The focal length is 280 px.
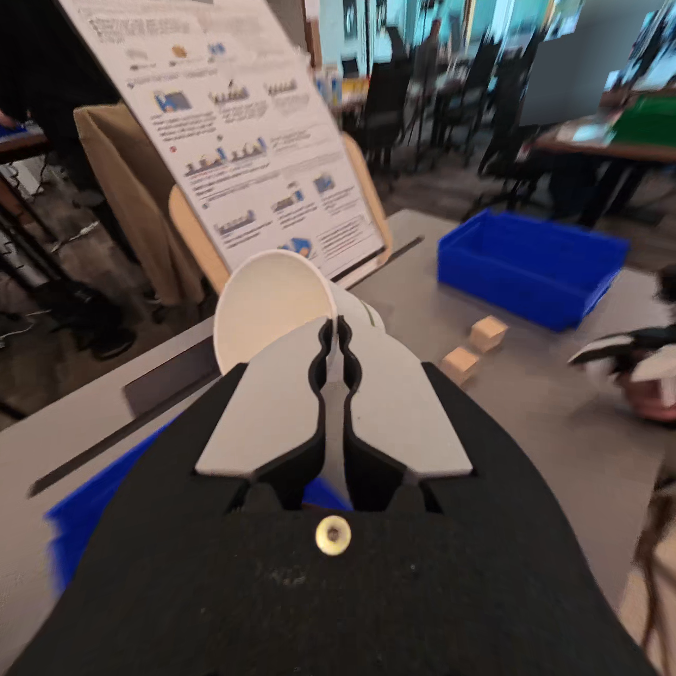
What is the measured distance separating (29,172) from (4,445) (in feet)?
18.33

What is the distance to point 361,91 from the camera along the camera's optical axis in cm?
272.0

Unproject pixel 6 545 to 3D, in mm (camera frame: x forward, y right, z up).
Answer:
(365, -427, -267)

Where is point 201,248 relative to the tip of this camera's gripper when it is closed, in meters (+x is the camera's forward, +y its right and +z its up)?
(0.229, -0.178, 0.109)

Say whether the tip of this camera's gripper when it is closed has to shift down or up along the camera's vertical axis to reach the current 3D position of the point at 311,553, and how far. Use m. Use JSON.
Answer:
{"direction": "down", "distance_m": 0.045}

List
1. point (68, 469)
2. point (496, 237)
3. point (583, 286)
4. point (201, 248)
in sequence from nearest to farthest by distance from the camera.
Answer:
point (201, 248), point (68, 469), point (583, 286), point (496, 237)

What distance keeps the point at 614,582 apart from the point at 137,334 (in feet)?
7.13

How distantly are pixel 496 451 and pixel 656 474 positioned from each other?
483 millimetres

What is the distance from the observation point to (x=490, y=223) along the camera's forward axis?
0.69 metres

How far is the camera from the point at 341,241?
0.49 m

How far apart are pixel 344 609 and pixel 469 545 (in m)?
0.02

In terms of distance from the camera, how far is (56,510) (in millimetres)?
292

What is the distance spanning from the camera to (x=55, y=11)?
3.226 ft

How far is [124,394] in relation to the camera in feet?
1.72

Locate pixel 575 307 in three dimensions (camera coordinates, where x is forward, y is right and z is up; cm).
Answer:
(47.4, 39.7, 5.0)

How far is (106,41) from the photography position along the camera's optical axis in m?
0.32

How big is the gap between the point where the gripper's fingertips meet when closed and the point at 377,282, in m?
0.57

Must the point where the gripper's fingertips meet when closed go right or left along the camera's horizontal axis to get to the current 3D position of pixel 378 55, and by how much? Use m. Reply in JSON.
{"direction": "right", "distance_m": 0.696}

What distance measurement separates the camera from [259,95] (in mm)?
412

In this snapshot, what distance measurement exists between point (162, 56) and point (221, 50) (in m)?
0.08

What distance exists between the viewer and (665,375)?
298 mm

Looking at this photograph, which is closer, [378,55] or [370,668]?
[370,668]

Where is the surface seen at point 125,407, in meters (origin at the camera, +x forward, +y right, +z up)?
(0.503, -0.378, -0.123)

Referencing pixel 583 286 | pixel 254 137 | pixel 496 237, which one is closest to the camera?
pixel 254 137

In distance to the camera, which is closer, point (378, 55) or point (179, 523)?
point (179, 523)

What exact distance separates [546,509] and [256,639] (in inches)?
2.19

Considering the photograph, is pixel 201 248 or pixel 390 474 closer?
pixel 390 474
